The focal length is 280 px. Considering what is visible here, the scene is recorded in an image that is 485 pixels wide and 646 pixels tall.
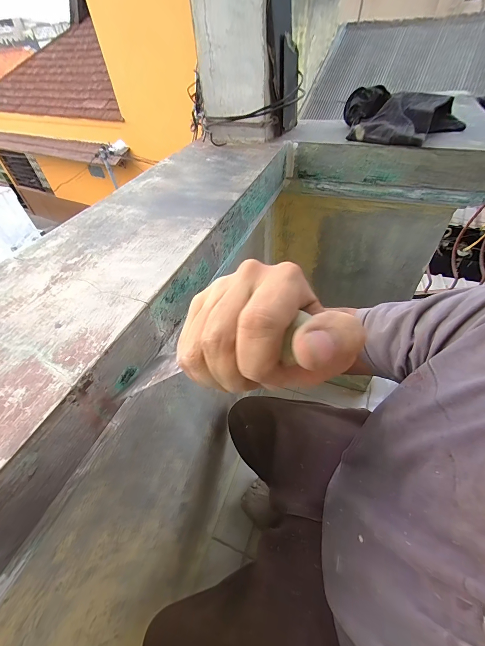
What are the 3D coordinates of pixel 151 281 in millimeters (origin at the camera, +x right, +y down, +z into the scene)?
(-97, -44, 297)

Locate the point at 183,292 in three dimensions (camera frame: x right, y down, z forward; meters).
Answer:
(-0.070, -0.037, 0.331)

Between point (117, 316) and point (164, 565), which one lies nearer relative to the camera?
point (117, 316)

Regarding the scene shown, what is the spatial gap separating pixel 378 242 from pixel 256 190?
1.449 feet

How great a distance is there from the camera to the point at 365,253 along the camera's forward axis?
0.792 metres

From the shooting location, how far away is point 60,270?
1.065 feet

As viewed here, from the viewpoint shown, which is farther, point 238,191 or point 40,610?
point 238,191

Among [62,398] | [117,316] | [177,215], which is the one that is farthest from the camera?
[177,215]

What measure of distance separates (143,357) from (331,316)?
218 millimetres

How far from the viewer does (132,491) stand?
1.284 ft

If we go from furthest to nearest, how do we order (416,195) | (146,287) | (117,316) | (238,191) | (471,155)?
(416,195)
(471,155)
(238,191)
(146,287)
(117,316)

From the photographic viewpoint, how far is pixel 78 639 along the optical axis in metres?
0.355

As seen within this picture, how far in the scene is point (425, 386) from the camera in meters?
0.261

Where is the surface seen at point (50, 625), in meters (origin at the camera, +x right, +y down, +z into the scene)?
(-0.214, 0.336, 0.309)

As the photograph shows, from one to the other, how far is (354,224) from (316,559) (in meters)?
0.725

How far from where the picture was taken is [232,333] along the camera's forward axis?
13.0 cm

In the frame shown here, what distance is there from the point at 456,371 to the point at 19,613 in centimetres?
46.0

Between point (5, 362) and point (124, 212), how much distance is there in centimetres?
27.5

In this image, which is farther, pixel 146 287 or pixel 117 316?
pixel 146 287

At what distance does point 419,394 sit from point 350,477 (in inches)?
6.02

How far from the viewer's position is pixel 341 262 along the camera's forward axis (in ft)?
2.706

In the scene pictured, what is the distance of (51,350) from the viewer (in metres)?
0.238

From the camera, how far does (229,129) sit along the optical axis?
0.608 metres
